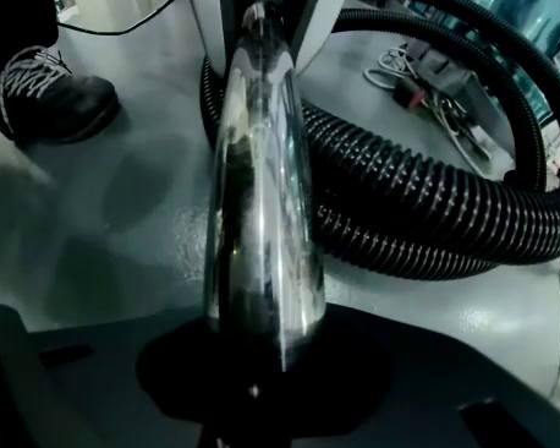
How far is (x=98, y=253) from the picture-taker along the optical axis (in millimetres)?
122

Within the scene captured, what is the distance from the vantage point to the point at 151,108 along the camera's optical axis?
0.589 ft

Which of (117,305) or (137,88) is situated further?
(137,88)

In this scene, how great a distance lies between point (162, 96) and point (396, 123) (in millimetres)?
344

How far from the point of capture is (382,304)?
0.478ft

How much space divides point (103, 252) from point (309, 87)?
32.7 centimetres

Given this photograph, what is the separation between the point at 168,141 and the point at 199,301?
6.41 inches

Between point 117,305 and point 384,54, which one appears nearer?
point 117,305

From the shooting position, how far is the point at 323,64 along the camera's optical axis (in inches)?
10.32

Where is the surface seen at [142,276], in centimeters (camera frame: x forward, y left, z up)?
(12.4, 10.8, -4.3)

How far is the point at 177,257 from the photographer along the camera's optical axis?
5.21 inches

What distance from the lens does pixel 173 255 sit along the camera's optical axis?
132 mm

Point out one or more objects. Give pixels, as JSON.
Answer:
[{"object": "hose", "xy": [432, 233]}, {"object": "tube", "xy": [262, 197]}]

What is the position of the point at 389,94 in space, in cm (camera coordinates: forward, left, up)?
(25.3, -19.4, 21.8)

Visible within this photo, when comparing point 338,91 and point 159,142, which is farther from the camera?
point 338,91

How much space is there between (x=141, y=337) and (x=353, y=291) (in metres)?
0.173

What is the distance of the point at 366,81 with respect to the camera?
10.28 inches

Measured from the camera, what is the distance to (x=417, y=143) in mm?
226
